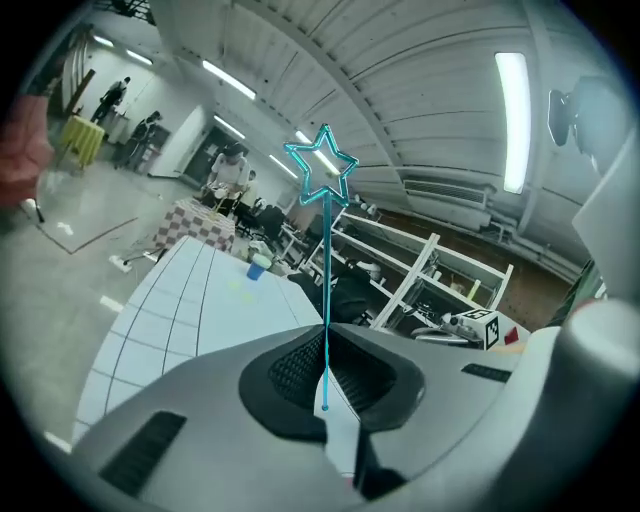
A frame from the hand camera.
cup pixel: 258,265
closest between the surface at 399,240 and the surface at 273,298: The surface at 273,298.
